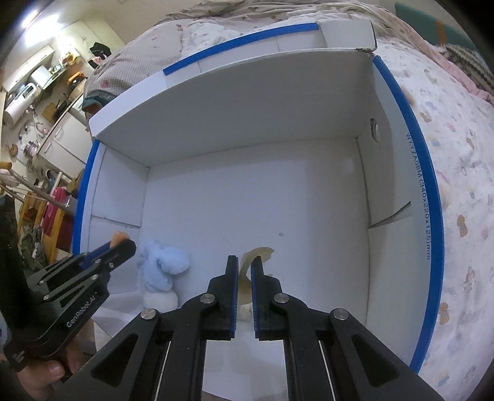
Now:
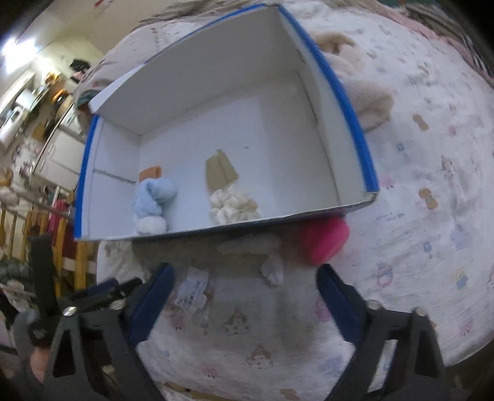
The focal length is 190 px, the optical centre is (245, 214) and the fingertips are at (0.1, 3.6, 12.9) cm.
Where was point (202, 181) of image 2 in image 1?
[223, 262]
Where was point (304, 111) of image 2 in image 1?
[358, 201]
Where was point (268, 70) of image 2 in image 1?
[324, 129]
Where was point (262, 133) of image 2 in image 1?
[305, 220]
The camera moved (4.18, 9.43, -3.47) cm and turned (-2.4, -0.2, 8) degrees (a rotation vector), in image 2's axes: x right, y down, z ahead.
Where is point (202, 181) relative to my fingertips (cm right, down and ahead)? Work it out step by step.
Same point in image 1: (223, 262)
Lens distortion: small
Corrected for the turn = (223, 262) rotated by (2.4, 0.2, -8) degrees = (230, 256)
Parallax in y = 256 − 181 = 75 px
Pixels from centre = 256 − 214 = 42 px
Depth = (focal length × move down − pixels from centre × move ahead) ÷ parallax = (190 × 9.43 − 42 × (-3.47)) ÷ 75 = (1791.7 − (-145.74)) ÷ 75 = 1937.44 ÷ 75 = 25.8 cm
Right of the camera ≈ -6.0 cm
Down from the camera ≈ -4.6 cm
Offset = (right, down, depth) − fingertips = (-6.0, -4.6, 25.8) − (0.1, 3.6, 12.9) = (-6.1, -8.2, 12.9) cm
Between the fingers? no
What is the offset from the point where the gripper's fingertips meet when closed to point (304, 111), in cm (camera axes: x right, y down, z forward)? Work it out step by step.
Same point in image 1: (358, 201)
Lens distortion: too large to triangulate
Depth ≈ 20.9 cm
Right of the camera ≈ 7.5 cm
Down from the camera ≈ -13.1 cm
Offset = (right, down, depth) − fingertips = (7.5, -13.1, 20.9) − (0.1, 3.6, 12.9) = (7.4, -16.7, 8.0) cm
Between the fingers? no
